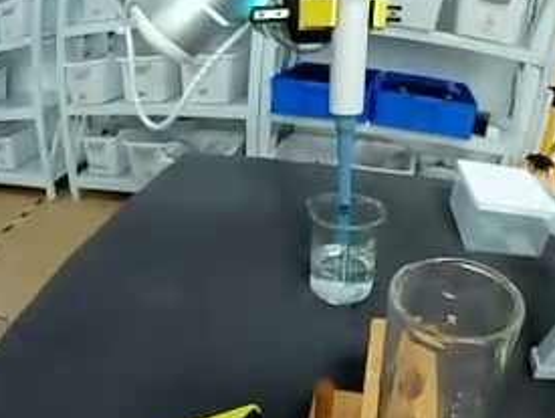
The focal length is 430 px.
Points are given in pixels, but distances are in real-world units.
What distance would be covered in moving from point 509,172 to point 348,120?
309 millimetres

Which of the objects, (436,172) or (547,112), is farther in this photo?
(436,172)

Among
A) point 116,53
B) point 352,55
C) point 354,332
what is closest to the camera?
point 352,55

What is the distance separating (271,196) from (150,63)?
1632 millimetres

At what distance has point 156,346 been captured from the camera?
1.082 feet

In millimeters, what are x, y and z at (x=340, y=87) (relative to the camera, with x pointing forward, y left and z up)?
(300, -41, 88)

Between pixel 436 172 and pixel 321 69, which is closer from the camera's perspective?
pixel 436 172

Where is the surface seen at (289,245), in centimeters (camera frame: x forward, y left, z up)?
(46.0, -1.3, -3.9)

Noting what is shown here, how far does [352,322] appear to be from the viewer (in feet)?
1.149

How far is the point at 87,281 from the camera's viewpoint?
0.408 metres

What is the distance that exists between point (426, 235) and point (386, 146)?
170.5cm

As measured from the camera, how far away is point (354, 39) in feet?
0.916

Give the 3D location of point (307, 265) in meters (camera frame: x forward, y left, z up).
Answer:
(0.427, -0.030, -0.056)

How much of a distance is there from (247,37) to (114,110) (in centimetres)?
76.2

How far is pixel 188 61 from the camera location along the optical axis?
528 mm

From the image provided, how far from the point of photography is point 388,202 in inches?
21.76

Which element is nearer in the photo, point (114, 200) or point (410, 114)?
point (410, 114)

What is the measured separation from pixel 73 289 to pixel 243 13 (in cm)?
36.8

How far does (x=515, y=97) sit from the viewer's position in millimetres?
1885

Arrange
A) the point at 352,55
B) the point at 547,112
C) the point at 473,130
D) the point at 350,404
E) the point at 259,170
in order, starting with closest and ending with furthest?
the point at 350,404 → the point at 352,55 → the point at 259,170 → the point at 547,112 → the point at 473,130

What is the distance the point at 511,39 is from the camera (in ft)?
4.612

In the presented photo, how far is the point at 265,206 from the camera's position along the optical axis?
21.33 inches

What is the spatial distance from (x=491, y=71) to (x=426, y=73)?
13.47 inches
